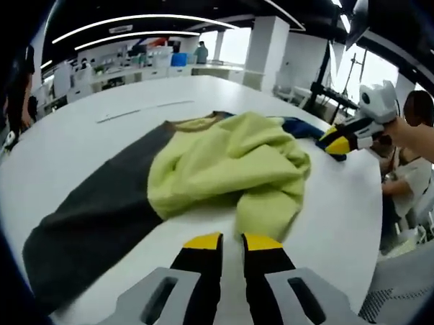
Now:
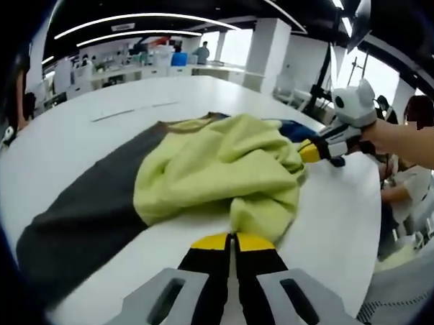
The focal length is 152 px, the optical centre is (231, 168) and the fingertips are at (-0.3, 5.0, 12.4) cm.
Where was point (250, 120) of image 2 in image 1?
[255, 118]
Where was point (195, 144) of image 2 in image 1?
[204, 141]
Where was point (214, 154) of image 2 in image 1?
[223, 151]
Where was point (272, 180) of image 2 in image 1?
[279, 172]
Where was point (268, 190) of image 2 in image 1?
[275, 182]
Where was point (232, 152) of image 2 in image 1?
[240, 148]
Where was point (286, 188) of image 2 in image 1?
[292, 180]
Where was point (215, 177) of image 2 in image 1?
[225, 172]
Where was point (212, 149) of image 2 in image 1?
[221, 146]
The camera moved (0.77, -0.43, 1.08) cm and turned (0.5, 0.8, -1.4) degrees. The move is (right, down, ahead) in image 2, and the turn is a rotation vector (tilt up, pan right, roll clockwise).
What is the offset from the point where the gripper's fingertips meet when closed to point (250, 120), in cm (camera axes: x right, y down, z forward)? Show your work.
In image 1: (255, 118)
Lens distortion: small
Corrected for the turn = (255, 118) rotated by (-0.5, -0.8, 1.4) degrees = (254, 120)
Parallax in x = 254 - 250 = 4 px, too small to triangulate
Depth: about 21.4 cm
Right of the camera: about 2.9 cm
Down from the camera: about -7.1 cm
Offset = (right, down, depth) - fingertips = (2.9, -7.1, 21.4) - (-0.3, 5.0, 12.4) = (3.2, -12.1, 9.0) cm
Between the fingers? no
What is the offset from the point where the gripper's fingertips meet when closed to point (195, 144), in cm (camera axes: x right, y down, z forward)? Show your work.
In image 1: (204, 141)
Lens distortion: small
Corrected for the turn = (204, 141) rotated by (-0.5, -0.8, 1.4) degrees = (203, 142)
Parallax in x = 203 - 195 = 8 px, too small to triangulate
Depth: about 16.9 cm
Right of the camera: about -4.1 cm
Down from the camera: about -2.8 cm
Offset = (right, down, depth) - fingertips = (-4.1, -2.8, 16.9) - (-0.3, 5.0, 12.4) = (-3.8, -7.8, 4.5) cm
Between the fingers? no
